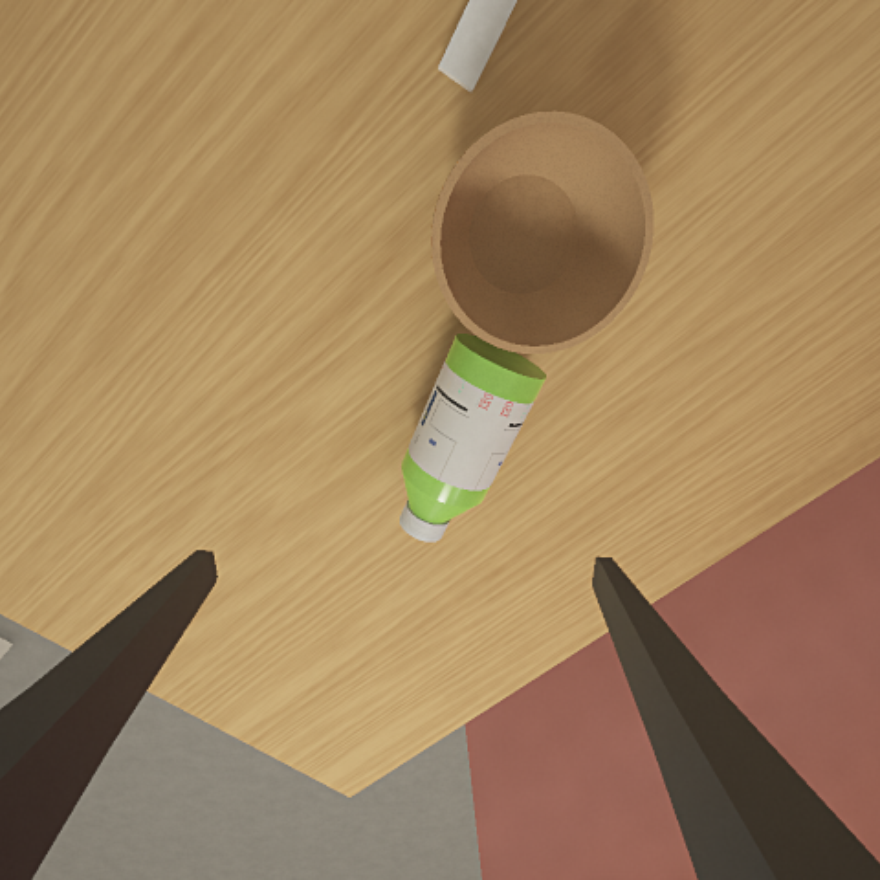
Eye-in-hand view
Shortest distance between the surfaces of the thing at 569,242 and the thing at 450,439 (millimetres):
8 mm
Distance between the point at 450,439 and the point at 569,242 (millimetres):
126 mm
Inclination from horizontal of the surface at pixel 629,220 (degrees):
80 degrees
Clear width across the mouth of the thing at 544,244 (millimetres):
96 mm
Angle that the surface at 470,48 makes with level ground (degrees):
0 degrees
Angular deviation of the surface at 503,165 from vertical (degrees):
39 degrees
